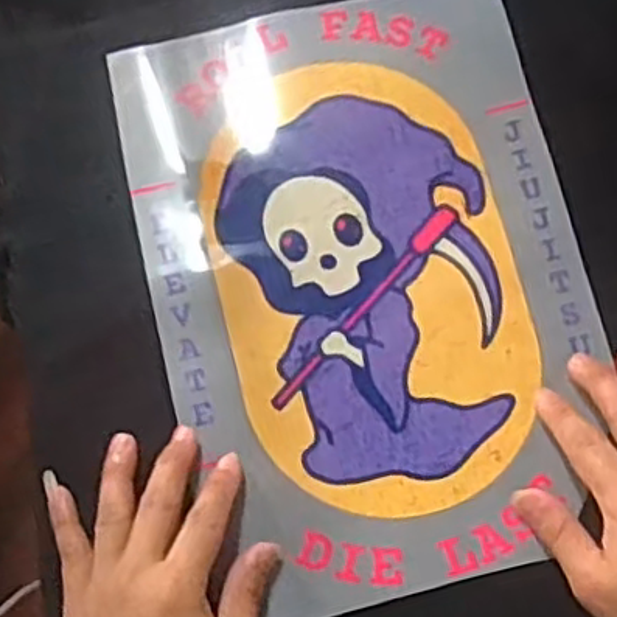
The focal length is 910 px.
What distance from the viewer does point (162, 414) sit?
1.676 feet

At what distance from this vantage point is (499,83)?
1.874 feet

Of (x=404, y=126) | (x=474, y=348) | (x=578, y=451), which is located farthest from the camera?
(x=404, y=126)

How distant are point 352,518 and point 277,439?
2.39 inches

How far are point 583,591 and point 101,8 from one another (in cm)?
45.4

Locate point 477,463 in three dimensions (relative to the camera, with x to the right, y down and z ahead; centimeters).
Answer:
(9.4, 8.6, 49.2)

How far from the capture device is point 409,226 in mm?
543

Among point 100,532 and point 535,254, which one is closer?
point 100,532

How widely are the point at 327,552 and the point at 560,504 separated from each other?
126 mm

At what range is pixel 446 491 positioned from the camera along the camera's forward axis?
486mm

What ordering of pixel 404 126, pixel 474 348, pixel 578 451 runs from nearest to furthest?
pixel 578 451 → pixel 474 348 → pixel 404 126

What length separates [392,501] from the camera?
48.6 centimetres

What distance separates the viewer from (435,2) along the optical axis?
59.6 cm

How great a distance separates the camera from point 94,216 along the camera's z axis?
0.551 meters

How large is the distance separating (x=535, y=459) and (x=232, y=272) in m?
0.203

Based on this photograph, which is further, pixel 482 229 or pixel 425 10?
pixel 425 10

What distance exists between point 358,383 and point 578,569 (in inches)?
6.14

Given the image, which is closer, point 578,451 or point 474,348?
point 578,451

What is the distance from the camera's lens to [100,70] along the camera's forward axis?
59.1 centimetres

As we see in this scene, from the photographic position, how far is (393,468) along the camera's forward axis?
0.493 meters

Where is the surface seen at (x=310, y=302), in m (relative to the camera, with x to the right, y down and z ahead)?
(0.001, -0.003, 0.530)

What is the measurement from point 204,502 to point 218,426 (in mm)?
56

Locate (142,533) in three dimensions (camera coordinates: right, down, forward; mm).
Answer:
(-84, 114, 453)
